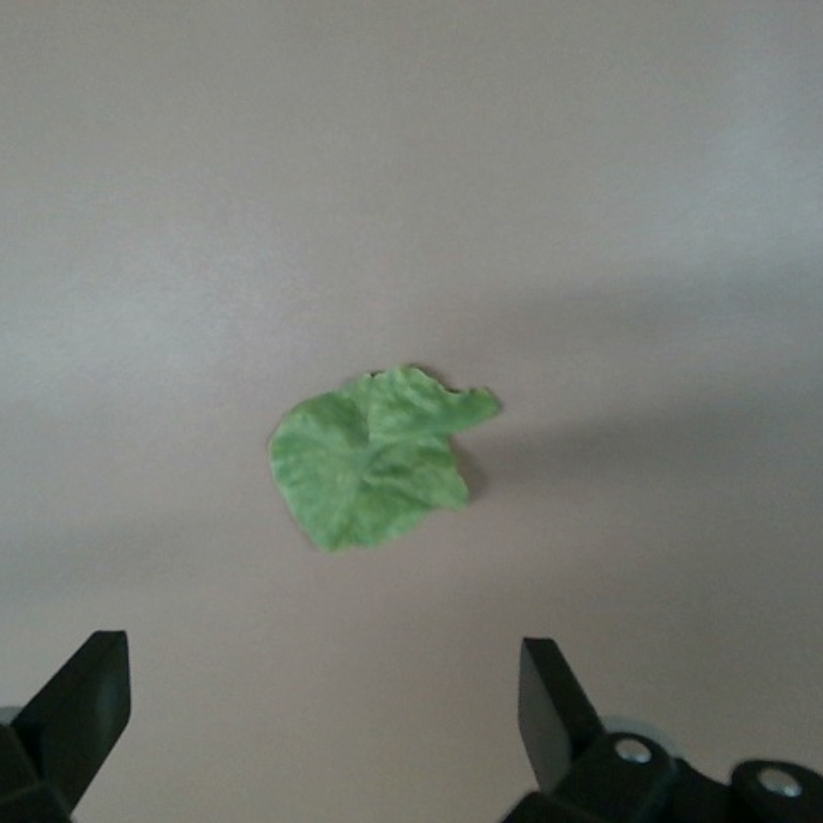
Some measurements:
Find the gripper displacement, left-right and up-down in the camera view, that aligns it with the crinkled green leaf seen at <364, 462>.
0.8 centimetres right; 1.8 centimetres up

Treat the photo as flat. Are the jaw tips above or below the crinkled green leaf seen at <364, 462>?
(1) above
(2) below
2

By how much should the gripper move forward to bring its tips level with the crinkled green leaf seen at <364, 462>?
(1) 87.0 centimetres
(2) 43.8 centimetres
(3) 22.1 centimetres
3

